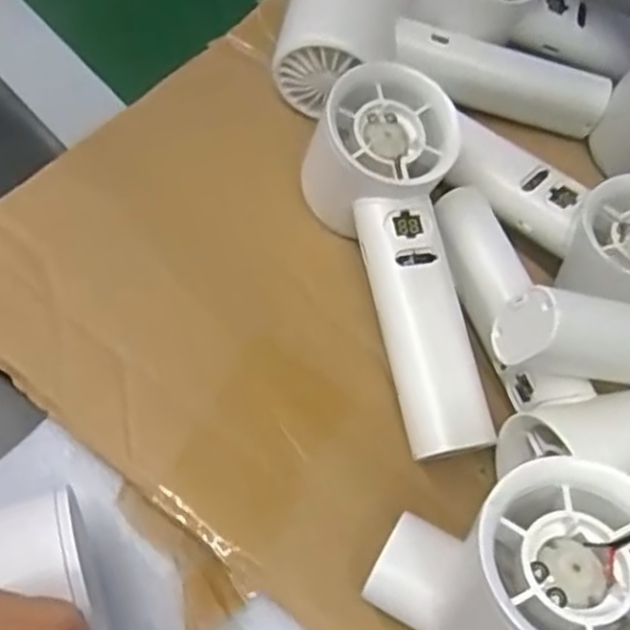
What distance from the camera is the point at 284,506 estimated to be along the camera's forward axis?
0.27 meters

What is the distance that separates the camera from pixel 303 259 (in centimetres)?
33.4

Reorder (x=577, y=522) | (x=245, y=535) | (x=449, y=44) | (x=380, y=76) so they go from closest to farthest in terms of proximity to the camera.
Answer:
(x=577, y=522) < (x=245, y=535) < (x=380, y=76) < (x=449, y=44)

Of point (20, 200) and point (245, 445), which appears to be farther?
point (20, 200)

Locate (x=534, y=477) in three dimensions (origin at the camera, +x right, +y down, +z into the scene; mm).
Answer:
(62, 46, 213)

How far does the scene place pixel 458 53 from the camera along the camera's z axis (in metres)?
0.35

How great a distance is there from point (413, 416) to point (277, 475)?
5.5 centimetres

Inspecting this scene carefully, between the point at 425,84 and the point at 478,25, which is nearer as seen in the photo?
the point at 425,84

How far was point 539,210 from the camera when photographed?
0.32 m

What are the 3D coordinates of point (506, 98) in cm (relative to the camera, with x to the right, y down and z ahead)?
(9.2, -10.4, 36.2)

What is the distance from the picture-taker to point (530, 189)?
327mm

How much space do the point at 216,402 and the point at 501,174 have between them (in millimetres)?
159

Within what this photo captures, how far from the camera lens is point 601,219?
31.2 cm

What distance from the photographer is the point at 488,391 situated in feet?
0.98

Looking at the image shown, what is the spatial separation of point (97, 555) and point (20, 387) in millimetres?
69

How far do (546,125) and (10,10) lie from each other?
0.33m

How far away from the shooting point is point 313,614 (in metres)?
0.26

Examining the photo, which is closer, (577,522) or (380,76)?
(577,522)

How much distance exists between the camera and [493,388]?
0.30 meters

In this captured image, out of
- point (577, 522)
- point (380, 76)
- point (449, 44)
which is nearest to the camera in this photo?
point (577, 522)

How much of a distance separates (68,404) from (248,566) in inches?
3.56

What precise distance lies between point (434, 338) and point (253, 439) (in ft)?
0.26

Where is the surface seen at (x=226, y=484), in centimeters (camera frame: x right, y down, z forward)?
(-3.2, 6.2, 27.7)
